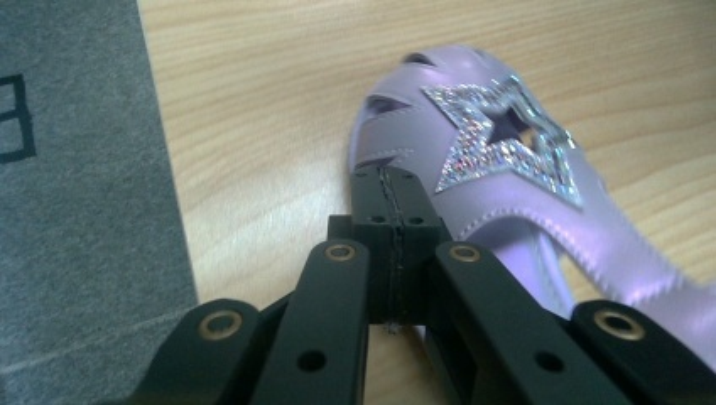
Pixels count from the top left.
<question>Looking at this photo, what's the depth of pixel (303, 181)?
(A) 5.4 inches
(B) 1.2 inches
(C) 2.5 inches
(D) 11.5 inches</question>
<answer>A</answer>
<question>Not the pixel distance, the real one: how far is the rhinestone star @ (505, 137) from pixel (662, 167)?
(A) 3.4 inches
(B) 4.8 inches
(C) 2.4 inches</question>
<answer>A</answer>
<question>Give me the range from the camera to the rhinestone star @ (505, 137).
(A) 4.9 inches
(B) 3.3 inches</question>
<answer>A</answer>
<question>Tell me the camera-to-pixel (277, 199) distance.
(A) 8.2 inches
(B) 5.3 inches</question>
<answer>B</answer>
